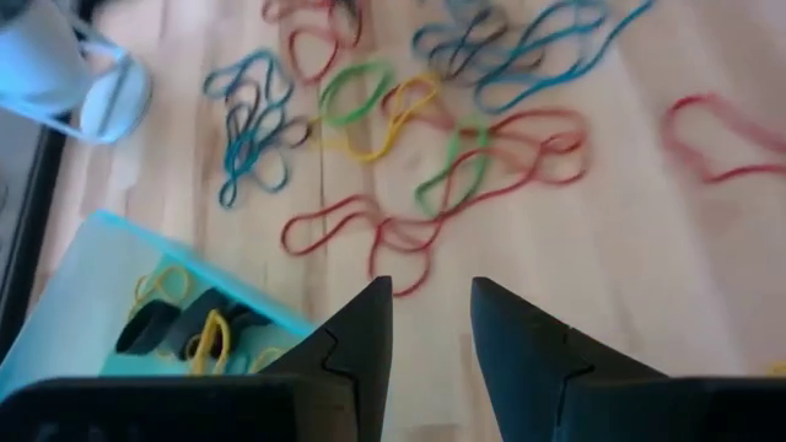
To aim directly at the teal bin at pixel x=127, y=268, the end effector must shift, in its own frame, down.
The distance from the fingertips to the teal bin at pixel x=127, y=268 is 13.4 in.
